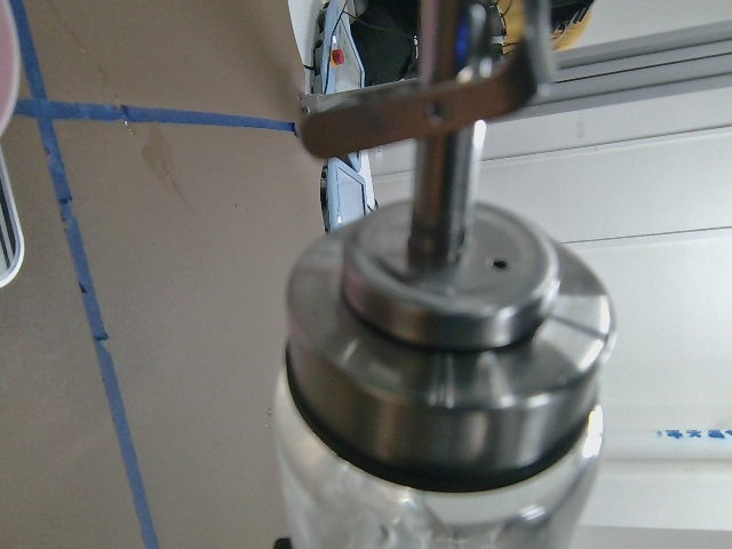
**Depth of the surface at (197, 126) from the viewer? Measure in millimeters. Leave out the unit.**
417

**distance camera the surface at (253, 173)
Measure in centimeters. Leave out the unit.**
50.2

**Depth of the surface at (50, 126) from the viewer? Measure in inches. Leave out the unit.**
11.1

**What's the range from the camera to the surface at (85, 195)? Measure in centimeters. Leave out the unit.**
30.1

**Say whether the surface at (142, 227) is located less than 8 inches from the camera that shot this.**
No

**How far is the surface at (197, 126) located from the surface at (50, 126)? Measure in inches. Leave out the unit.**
5.7

